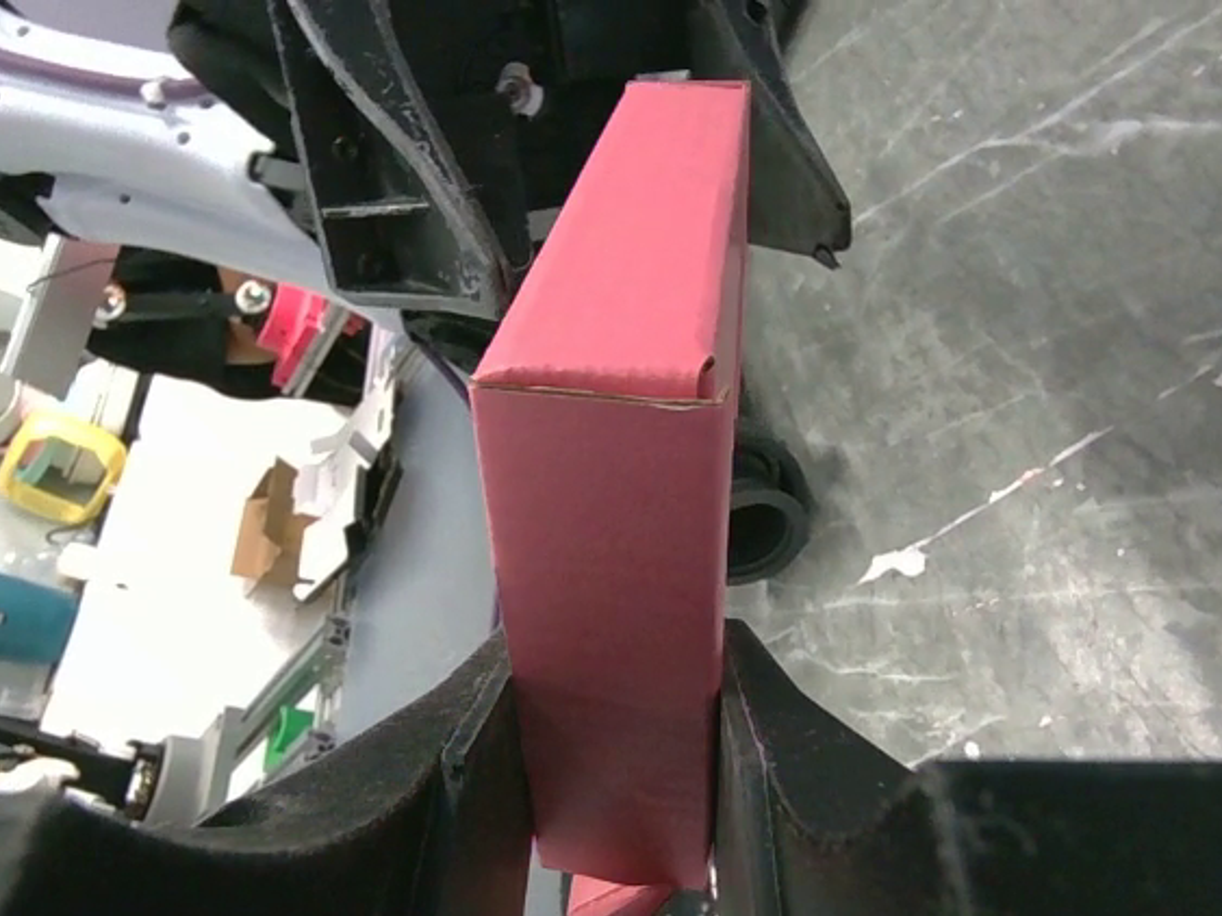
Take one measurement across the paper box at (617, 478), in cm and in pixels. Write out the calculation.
Real span ≈ 2.5 cm
Opposite edges: (482, 471), (727, 485)
Span in the image = √((727 − 482)² + (485 − 471)²) = 245 px
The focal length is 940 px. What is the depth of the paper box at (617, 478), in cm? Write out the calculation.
Depth = focal length × real span / span in the image = 940 × 2.5 / 245 = 9.6 cm
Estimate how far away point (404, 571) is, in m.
0.838
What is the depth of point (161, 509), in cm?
277.8
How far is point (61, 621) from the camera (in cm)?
250.9
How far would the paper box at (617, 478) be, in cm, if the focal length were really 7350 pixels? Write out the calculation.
Depth = focal length × real span / span in the image = 7350 × 2.5 / 245 = 75.0 cm
